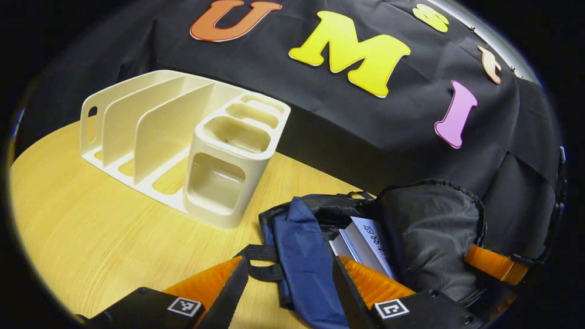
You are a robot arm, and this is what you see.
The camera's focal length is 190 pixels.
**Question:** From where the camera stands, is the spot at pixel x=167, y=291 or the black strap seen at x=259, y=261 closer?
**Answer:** the spot at pixel x=167, y=291

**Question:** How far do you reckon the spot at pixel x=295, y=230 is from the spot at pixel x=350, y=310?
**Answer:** 19.7 centimeters

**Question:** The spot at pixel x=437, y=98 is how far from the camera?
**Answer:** 47.9 centimeters

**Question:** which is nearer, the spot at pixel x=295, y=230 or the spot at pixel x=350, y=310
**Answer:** the spot at pixel x=350, y=310

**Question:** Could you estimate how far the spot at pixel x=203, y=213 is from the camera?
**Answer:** 22.8 centimeters

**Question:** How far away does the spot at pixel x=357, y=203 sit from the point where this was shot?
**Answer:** 34.5 centimeters

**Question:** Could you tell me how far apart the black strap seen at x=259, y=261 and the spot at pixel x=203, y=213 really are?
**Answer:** 10.7 centimeters

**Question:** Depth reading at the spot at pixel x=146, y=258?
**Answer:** 13.4 centimeters

